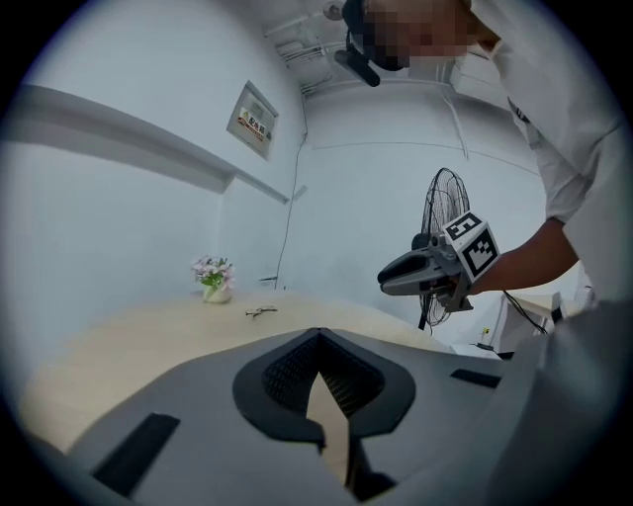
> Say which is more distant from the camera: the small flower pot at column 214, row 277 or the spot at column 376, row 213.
The spot at column 376, row 213.
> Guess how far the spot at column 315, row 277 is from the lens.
1.50 m.
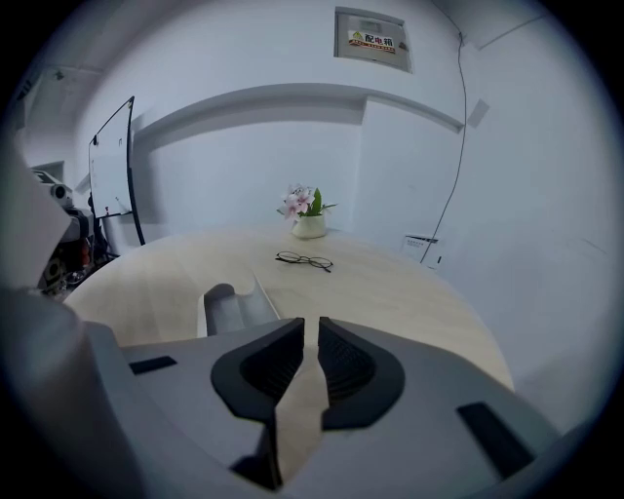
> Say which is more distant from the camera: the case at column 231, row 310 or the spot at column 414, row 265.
The spot at column 414, row 265.
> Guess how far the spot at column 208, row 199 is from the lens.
0.95 m.
